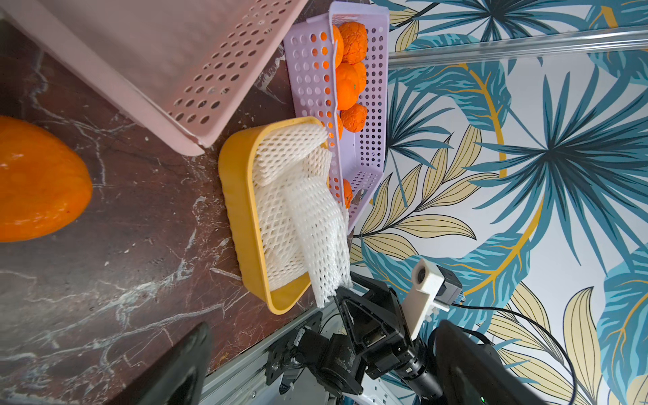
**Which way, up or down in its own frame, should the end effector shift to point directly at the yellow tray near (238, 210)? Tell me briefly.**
Shift down.

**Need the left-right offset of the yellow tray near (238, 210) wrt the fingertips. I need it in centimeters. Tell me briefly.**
Around 9.5cm to the left.

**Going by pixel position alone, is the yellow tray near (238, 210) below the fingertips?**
No.

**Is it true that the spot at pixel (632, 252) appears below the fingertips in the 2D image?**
No.

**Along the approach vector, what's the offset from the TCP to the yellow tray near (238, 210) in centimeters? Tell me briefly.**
Close to 16.2cm.

